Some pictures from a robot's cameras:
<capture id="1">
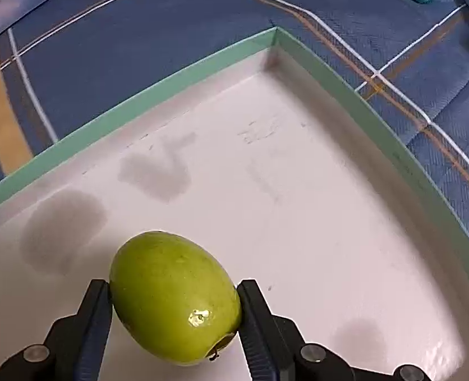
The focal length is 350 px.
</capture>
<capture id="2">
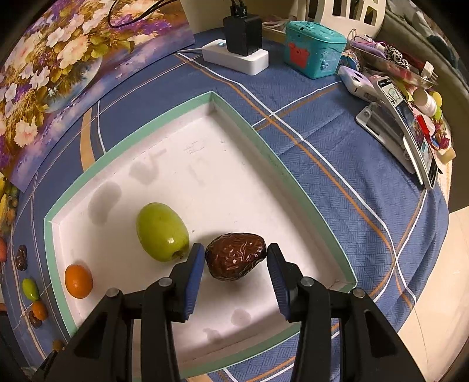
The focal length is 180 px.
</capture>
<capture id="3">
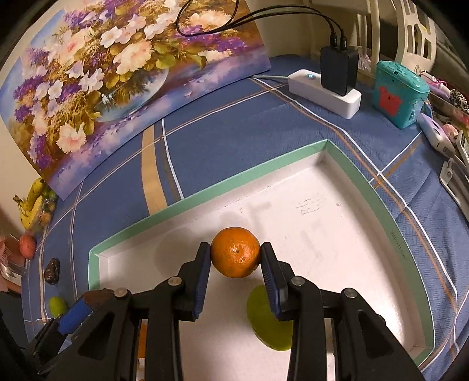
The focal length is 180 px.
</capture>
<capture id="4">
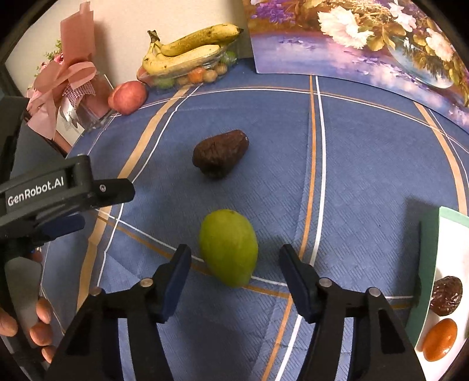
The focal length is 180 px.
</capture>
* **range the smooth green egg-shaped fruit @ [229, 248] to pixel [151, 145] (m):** 0.186
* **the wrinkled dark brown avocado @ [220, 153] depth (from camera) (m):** 0.143
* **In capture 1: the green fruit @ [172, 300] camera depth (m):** 0.097
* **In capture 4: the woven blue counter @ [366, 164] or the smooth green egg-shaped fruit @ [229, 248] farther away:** woven blue counter
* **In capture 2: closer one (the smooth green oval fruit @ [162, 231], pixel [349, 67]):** smooth green oval fruit @ [162, 231]
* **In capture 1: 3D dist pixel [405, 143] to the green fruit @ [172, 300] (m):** 0.159
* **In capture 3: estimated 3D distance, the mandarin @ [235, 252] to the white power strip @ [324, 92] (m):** 0.233
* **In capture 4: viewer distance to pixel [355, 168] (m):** 0.129
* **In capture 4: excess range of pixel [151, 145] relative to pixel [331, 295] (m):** 0.151
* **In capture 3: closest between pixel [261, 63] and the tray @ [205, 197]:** tray @ [205, 197]
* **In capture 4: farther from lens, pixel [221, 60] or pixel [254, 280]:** pixel [221, 60]
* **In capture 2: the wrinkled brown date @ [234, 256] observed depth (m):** 0.111
